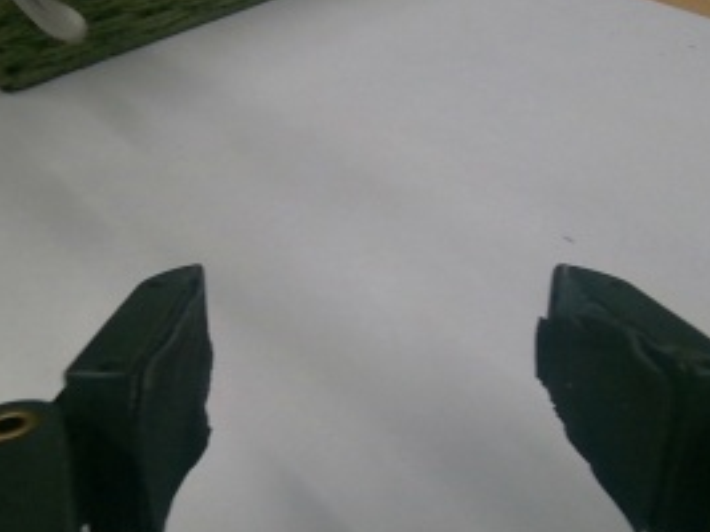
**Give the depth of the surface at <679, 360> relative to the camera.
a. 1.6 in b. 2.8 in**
b. 2.8 in

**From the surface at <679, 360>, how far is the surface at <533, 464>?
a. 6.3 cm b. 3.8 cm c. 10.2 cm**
c. 10.2 cm

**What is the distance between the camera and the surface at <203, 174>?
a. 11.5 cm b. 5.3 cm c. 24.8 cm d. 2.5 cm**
c. 24.8 cm

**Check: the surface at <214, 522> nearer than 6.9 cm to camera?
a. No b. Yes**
a. No

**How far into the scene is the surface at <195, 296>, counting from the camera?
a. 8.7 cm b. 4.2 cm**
a. 8.7 cm

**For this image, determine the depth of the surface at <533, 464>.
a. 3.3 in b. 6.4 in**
b. 6.4 in

